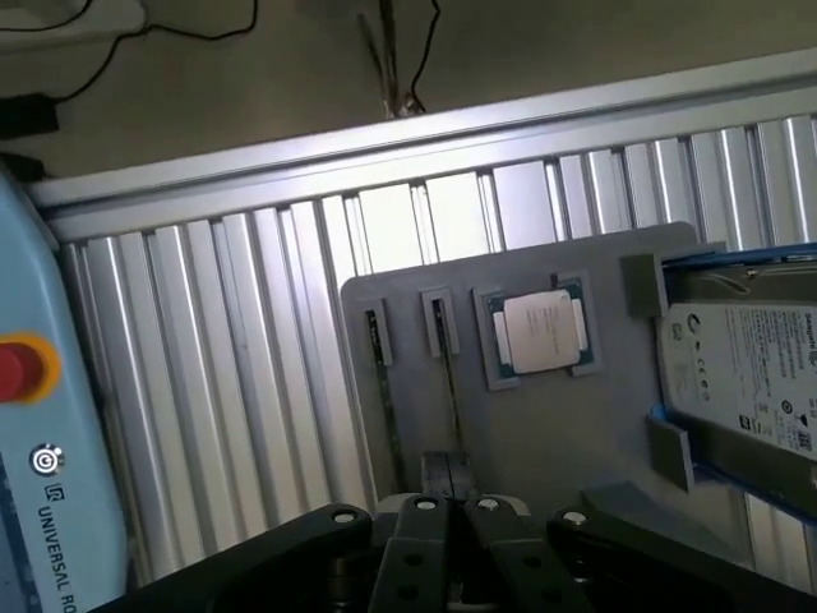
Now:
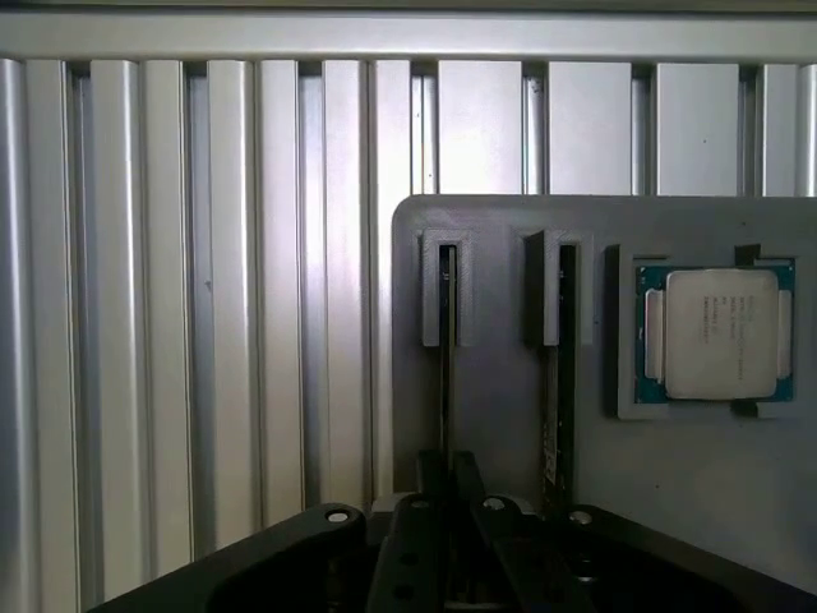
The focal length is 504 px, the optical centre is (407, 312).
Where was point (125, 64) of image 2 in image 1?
[175, 228]
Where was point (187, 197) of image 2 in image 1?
[223, 299]
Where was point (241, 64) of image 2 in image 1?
[242, 215]
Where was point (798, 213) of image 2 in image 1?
[585, 249]
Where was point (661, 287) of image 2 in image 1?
[502, 310]
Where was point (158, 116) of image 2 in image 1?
[199, 254]
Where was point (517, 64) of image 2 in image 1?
[404, 186]
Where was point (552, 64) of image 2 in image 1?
[425, 182]
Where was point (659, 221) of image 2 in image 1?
[501, 268]
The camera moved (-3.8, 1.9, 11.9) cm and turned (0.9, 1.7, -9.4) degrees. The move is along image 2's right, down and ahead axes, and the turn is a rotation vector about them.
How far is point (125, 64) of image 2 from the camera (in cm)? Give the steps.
Match in image 1: (175, 228)
Lens distortion: small
Without the rotation = (175, 228) rotated by (-0.9, -1.7, 9.4) degrees = (174, 197)
Disparity in y = 197 - 64 = 133 px
Pixels from centre = 197 - 312 = -115 px
Depth = (focal length · move down - pixels from centre · move ahead) / disparity = (504 · 1.9 - (-115) · 11.9) / 133 = (957.6 - (-1368.5)) / 133 = 2326.1 / 133 = 17.5 cm
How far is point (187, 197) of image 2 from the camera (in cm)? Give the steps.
Match in image 1: (223, 299)
Lens distortion: small
Without the rotation = (223, 299) rotated by (-0.9, -1.7, 9.4) degrees = (210, 275)
Disparity in y = 275 - 197 = 78 px
Pixels from centre = 275 - 312 = -37 px
Depth = (focal length · move down - pixels from centre · move ahead) / disparity = (504 · 1.9 - (-37) · 11.9) / 78 = (957.6 - (-440.3)) / 78 = 1397.9 / 78 = 17.9 cm
